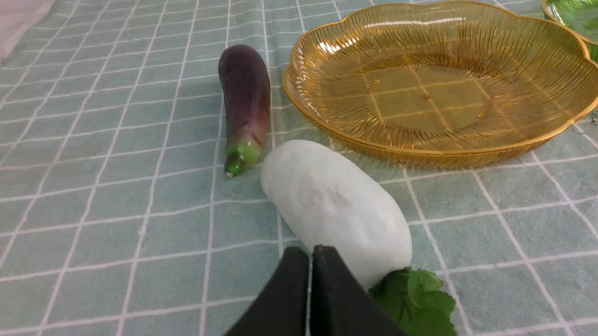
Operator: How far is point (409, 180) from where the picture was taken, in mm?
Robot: 304
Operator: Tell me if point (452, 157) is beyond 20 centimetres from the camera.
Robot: Yep.
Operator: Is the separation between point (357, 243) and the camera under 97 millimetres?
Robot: Nope.
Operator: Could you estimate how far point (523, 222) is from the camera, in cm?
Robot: 26.7
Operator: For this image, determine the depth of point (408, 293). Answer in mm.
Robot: 210
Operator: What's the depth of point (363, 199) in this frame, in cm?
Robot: 22.8
